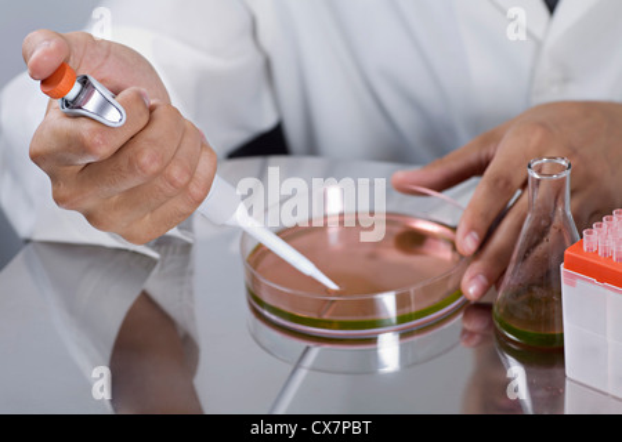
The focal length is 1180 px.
need distance the conical flask seen at column 538, row 260 to the white pipette tip seen at column 243, row 220
13.2 cm

What depth would a depth sensor at the camera report for the white pipette tip seen at column 243, row 220?
53.3 cm

Report the depth value at the conical flask.
51.0 cm

Does the petri dish fall at a range of less than 73 cm from the camera? (yes/no)
yes

I'd like the distance from the camera to the surface at column 517, row 178.
57.0 cm

does the surface at column 610, row 347 sit further than 100 cm away from the lens
(yes/no)
no

What's the camera depth reading for the surface at column 379, row 308?
52.8 cm

